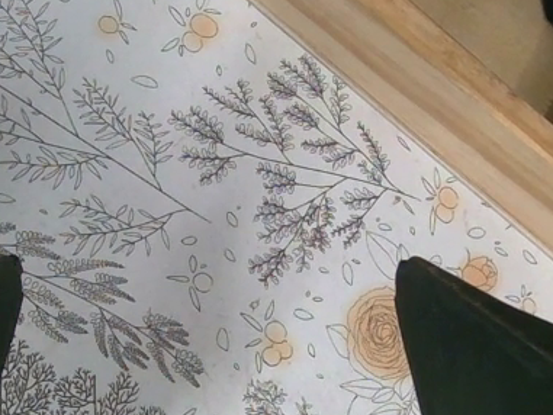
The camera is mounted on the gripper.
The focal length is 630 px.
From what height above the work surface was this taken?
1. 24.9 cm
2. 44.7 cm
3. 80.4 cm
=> 1.
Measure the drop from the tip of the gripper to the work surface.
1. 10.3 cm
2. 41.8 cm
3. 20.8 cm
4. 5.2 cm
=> 1.
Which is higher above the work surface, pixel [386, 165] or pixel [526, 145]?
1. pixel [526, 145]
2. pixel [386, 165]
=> 1.
